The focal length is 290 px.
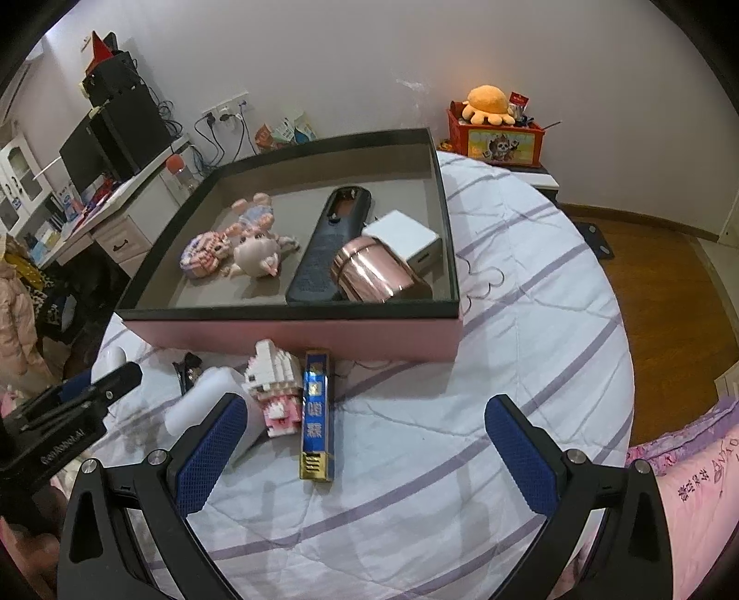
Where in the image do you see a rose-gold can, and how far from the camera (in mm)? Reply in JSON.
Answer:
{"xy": [373, 273], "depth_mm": 162}

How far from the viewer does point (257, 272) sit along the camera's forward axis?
0.220 metres

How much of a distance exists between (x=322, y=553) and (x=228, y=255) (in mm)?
276

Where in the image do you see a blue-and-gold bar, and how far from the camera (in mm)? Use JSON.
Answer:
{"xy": [316, 416], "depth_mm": 151}

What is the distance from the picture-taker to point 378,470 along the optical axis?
0.464ft

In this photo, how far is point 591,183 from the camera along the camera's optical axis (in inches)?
38.88

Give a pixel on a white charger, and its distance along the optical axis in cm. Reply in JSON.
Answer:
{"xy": [401, 243], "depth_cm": 20.1}

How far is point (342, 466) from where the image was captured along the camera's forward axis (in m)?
0.146

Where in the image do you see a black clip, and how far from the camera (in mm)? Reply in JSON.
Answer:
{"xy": [187, 369], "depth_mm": 194}

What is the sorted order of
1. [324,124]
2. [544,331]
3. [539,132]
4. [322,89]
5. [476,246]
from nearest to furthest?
[544,331]
[476,246]
[539,132]
[322,89]
[324,124]

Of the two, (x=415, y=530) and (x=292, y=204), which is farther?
(x=292, y=204)

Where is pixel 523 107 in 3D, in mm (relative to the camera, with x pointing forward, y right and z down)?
(752, 620, -810)

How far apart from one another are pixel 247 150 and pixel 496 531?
1408mm

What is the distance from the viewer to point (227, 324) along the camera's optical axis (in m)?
0.165

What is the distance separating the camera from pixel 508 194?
249 millimetres

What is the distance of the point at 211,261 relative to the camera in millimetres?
251

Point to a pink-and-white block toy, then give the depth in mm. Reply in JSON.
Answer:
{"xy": [277, 388], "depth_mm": 145}

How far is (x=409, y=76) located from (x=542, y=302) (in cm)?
105.3

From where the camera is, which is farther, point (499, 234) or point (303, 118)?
point (303, 118)

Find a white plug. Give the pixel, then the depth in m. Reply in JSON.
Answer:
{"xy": [198, 400], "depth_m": 0.136}

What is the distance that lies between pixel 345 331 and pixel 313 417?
52 millimetres

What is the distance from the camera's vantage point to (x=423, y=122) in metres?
0.864

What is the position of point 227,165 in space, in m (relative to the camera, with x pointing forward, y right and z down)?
(0.303, -0.179, -0.197)
